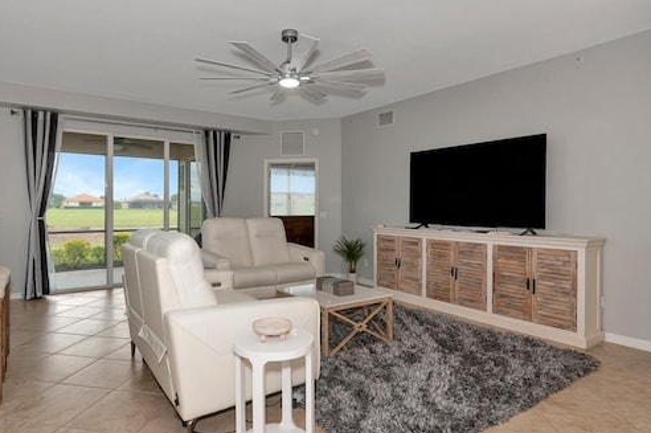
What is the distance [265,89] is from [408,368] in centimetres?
360

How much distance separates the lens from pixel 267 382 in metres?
2.18

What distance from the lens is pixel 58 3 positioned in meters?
2.74

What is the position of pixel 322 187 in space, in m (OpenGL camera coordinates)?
(-0.07, 0.50, -6.75)

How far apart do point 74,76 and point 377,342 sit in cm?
431

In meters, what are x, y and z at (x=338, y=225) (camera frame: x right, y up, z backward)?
(0.20, -0.15, -6.74)

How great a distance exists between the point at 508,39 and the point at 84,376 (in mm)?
4399

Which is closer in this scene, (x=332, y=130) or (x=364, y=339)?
(x=364, y=339)

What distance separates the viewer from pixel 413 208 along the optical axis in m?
5.35

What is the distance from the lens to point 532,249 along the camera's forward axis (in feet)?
12.6

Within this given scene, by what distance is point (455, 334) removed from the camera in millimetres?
3731

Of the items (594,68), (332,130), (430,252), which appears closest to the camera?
(594,68)

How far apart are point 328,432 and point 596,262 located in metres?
2.95

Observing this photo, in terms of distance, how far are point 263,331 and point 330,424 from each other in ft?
2.61

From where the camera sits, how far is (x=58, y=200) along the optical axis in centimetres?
527

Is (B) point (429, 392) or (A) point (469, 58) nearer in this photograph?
(B) point (429, 392)

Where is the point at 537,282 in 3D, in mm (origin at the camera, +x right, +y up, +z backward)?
(1957, -612, -3832)

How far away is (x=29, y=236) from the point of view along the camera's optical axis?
493 cm

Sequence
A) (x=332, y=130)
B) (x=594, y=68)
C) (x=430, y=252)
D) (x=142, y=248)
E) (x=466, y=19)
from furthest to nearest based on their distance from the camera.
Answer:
(x=332, y=130) > (x=430, y=252) > (x=594, y=68) > (x=466, y=19) > (x=142, y=248)

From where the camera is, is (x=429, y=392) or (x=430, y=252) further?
(x=430, y=252)

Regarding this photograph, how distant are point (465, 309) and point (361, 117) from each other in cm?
333

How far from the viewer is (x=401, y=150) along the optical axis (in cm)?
570

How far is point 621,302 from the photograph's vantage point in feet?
12.1
